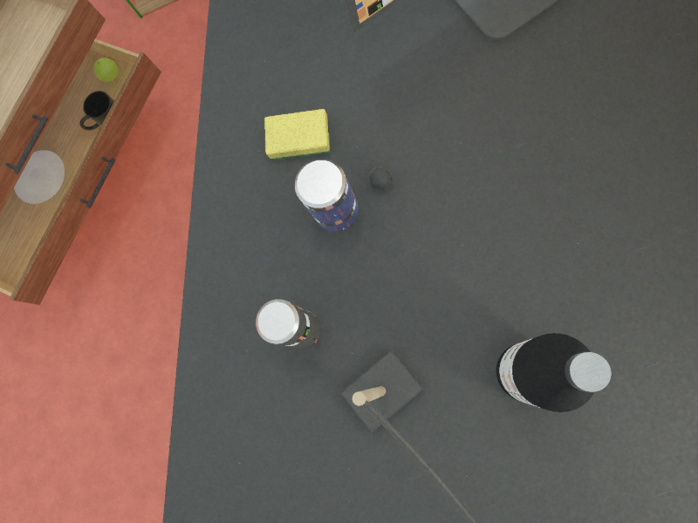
the bottle at (x=552, y=372) observed depth - 0.47 metres.
the can at (x=326, y=194) observed depth - 0.67 metres.
the spot at (x=169, y=6) observed depth - 1.77 metres.
the sponge at (x=297, y=134) observed depth - 0.80 metres.
the spot at (x=372, y=272) observed depth - 0.76 metres.
the spot at (x=399, y=388) observed depth - 0.71 metres.
distance the can at (x=326, y=194) to the bottle at (x=552, y=372) - 0.34 metres.
